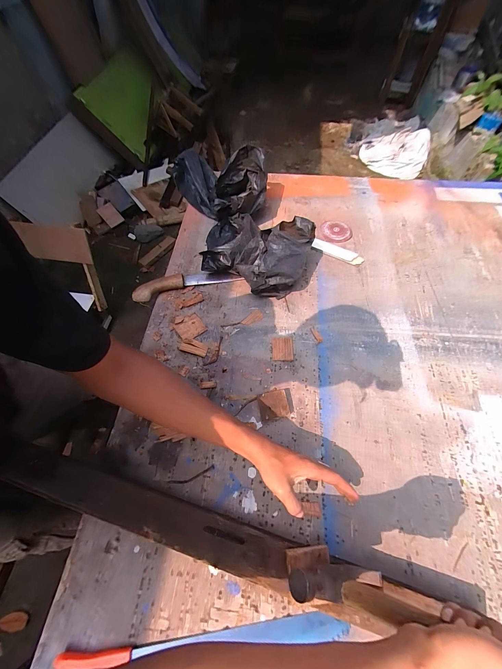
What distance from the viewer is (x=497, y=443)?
48.8 cm

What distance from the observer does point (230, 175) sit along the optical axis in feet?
2.562

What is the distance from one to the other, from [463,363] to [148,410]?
0.643 m

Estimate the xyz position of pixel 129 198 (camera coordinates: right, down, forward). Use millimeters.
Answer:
(-875, -986, 1873)

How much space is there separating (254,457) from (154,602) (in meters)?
0.266

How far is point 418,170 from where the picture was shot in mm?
2174

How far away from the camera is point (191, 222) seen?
2.690 ft

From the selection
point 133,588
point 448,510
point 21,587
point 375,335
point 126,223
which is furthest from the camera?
point 126,223

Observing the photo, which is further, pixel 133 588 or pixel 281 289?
pixel 281 289

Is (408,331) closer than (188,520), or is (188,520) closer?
(188,520)

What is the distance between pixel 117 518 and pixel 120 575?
89 millimetres

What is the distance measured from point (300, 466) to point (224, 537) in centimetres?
15.9

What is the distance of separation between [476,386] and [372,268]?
1.173 feet

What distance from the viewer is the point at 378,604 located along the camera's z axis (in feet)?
0.932

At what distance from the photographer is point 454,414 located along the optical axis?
1.701ft

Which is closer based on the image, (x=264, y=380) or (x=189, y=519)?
(x=189, y=519)

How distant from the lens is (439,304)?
643 mm

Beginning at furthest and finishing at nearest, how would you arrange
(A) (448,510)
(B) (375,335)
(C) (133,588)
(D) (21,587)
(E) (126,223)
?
(E) (126,223) > (D) (21,587) > (B) (375,335) > (A) (448,510) > (C) (133,588)

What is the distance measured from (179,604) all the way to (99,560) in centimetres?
14.6

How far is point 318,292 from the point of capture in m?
0.674

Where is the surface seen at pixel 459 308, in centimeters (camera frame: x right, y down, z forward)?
(50.9, -6.4, 63.3)

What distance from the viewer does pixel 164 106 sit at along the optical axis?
84.10 inches

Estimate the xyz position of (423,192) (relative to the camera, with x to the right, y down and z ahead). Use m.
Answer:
(0.571, -0.472, 0.859)
